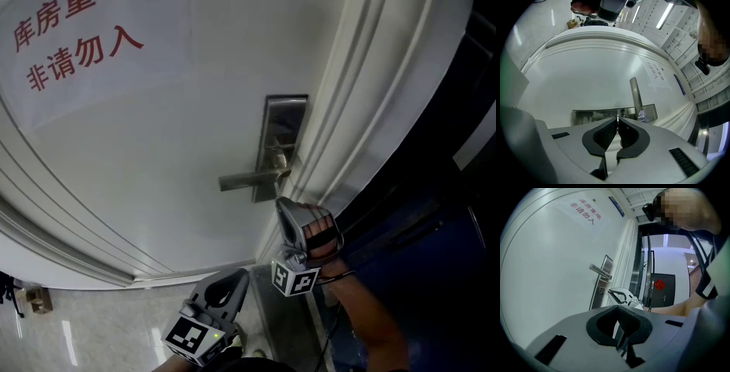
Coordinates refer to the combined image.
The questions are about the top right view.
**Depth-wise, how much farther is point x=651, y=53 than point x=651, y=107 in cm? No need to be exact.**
31 centimeters

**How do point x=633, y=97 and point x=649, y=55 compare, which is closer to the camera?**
point x=633, y=97

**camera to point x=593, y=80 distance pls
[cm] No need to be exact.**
21 centimeters

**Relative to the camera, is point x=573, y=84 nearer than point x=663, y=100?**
yes

